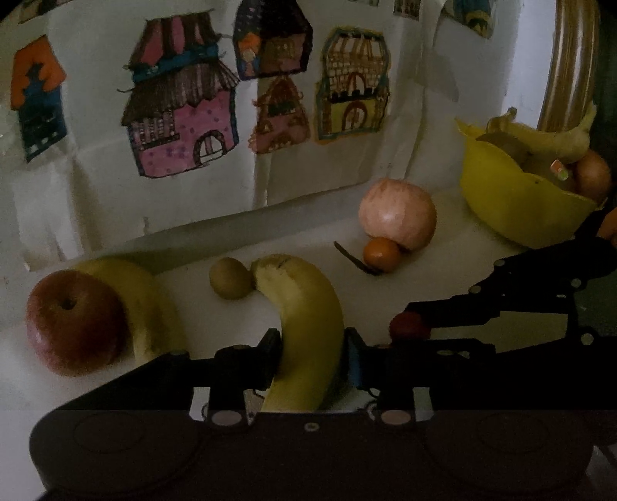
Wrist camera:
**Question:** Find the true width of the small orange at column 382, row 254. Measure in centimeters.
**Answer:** 3.2 centimeters

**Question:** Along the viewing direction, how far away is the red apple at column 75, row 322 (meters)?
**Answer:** 0.119 meters

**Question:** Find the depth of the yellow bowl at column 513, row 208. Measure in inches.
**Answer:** 9.5 inches

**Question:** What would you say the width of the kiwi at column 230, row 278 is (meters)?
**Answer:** 0.029 meters

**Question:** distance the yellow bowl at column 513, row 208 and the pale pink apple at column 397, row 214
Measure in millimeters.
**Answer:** 145 millimeters

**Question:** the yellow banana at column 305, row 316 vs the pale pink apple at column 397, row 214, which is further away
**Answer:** The pale pink apple

